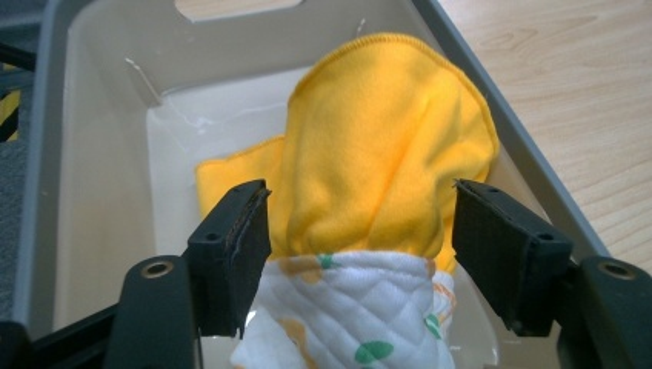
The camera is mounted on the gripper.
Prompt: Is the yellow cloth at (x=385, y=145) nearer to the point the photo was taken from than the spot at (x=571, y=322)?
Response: no

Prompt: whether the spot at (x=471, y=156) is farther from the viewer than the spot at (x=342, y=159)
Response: yes

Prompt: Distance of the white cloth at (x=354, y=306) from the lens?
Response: 0.107 m

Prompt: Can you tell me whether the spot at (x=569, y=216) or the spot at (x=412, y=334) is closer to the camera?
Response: the spot at (x=412, y=334)

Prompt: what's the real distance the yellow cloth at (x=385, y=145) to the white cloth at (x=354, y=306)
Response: 0.053 m

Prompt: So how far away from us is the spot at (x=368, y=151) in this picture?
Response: 0.107 m

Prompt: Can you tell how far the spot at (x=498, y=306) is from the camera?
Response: 0.080 m

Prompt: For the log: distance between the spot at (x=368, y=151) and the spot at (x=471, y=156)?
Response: 0.053 m

